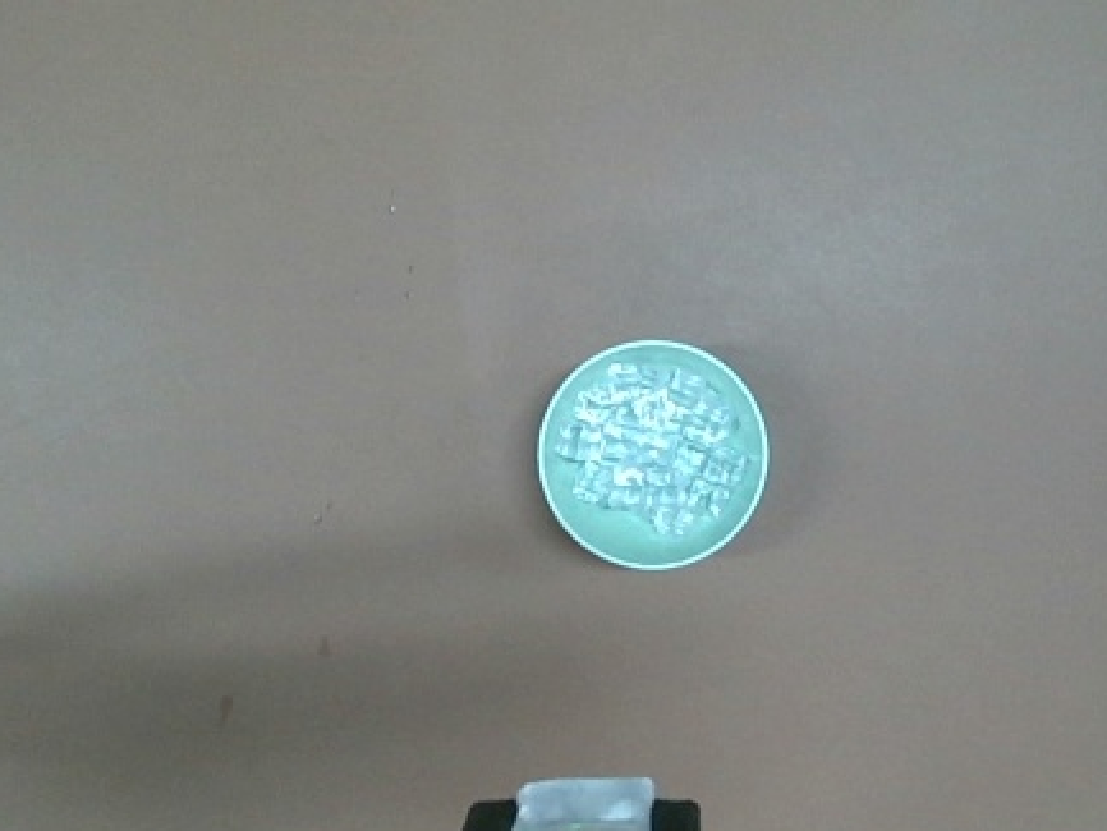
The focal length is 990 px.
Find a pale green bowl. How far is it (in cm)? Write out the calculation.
Location: (617, 535)
Edges: (538, 455), (768, 455)
Size in the image = 768 − 538 = 230 px
Real size ≈ 13.5 cm
Distance from the camera = focal length × real size / size in the image = 990 × 13.5 / 230 = 58.1 cm
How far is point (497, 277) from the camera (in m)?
0.613
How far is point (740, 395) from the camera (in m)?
0.581
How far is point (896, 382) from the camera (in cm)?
62.2
